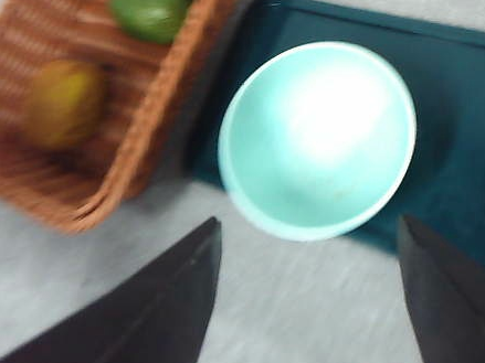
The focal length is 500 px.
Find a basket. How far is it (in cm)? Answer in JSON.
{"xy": [22, 149], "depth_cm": 41.8}
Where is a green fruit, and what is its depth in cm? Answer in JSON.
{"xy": [149, 4], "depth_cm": 36.8}
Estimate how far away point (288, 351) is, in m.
0.32
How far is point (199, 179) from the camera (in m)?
0.38
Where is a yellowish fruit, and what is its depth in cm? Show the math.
Pixel: (64, 104)
Edges: (55, 150), (72, 60)
Size in pixels = √((72 - 55)² + (150 - 60)²) = 92 px
Physical size ≈ 7.0 cm
Distance from the camera = focal length · physical size / size in pixels = 500 · 7.0 / 92 = 38.0 cm
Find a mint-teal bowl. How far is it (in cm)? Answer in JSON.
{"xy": [317, 139], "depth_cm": 35.1}
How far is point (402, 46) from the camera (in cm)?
36.2
